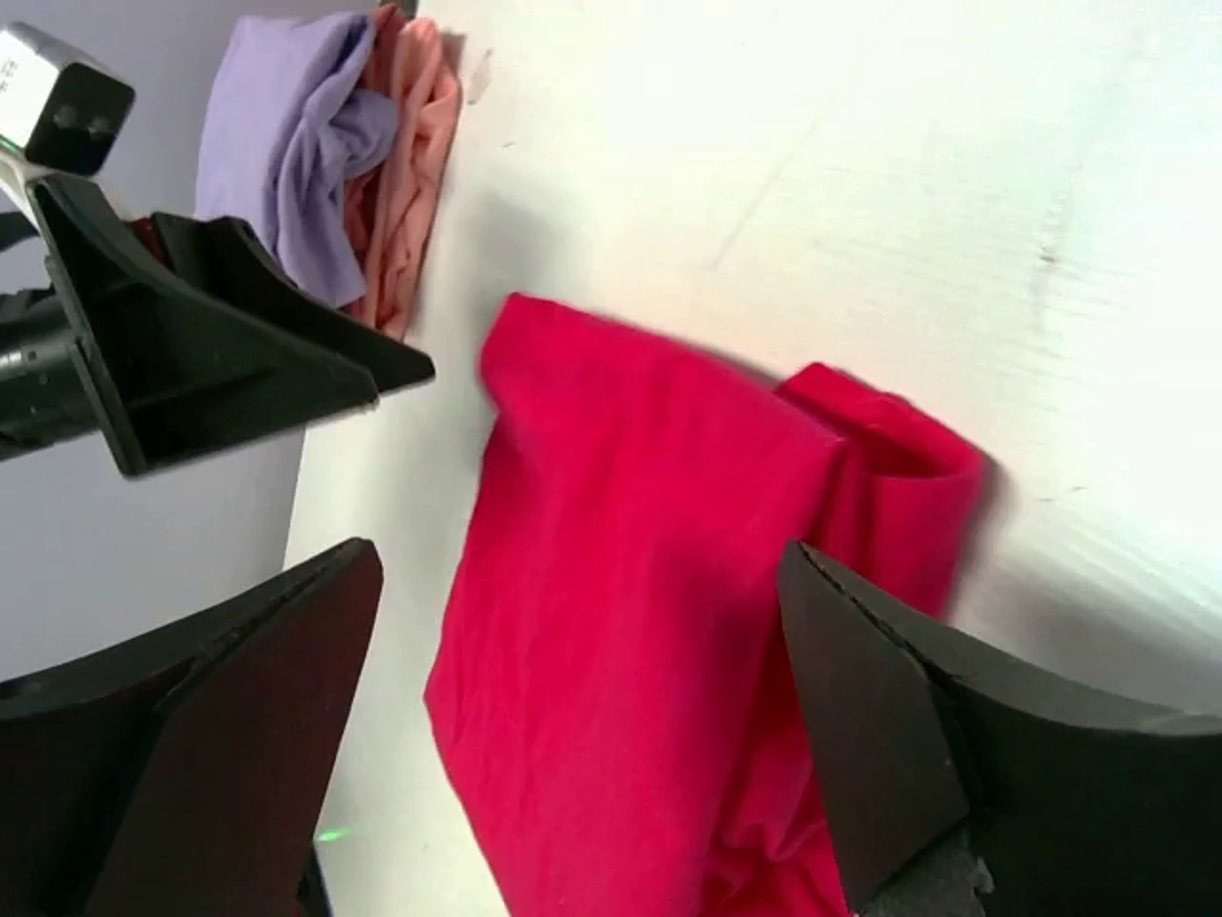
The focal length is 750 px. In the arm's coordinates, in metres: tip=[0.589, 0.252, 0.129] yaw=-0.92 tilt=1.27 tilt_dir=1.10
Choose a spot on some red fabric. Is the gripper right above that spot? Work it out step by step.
Red fabric: pixel (613, 705)
Spot straight below the gripper: (766, 558)
Error right in the image ≈ -0.064 m
Error up in the image ≈ -0.043 m
Image right, in the arm's axes = (cos(yaw), sin(yaw)) = (cos(-0.92), sin(-0.92)) = (0.606, -0.796)
Image up, in the arm's axes = (-sin(yaw), cos(yaw)) = (0.796, 0.606)
Move = error right × image right + error up × image up = -0.064 × (0.606, -0.796) + (-0.043) × (0.796, 0.606) = (-0.073, 0.025) m
Goal = tip + move = (0.589, 0.252) + (-0.073, 0.025) = (0.516, 0.277) m
Distance to move = √((-0.073)² + 0.025²) = 0.077 m
Lined up (within 0.02 m)? 0.077 ≥ 0.02, so no
